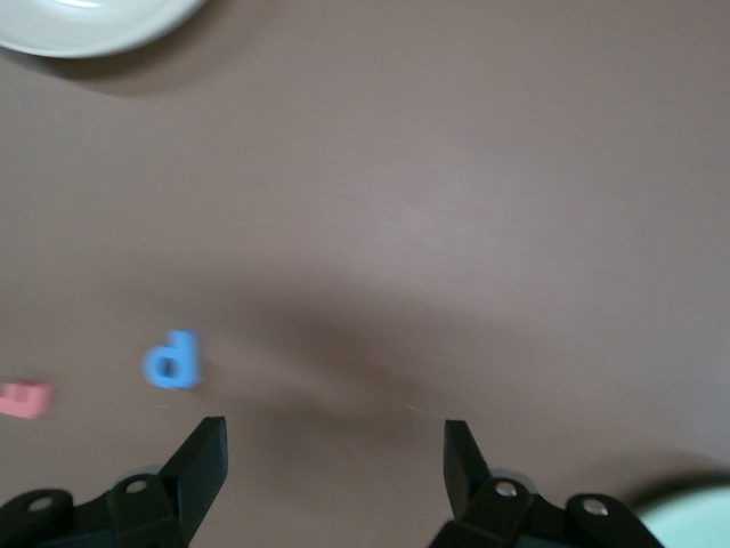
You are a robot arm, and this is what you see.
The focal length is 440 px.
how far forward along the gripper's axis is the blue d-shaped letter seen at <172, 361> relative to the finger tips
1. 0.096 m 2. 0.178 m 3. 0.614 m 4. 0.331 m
1
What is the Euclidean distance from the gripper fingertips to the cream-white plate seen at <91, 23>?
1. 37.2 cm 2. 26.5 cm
2
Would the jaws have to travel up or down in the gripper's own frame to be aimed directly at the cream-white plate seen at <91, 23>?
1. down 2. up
2
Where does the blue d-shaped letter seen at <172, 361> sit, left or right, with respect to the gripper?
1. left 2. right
1
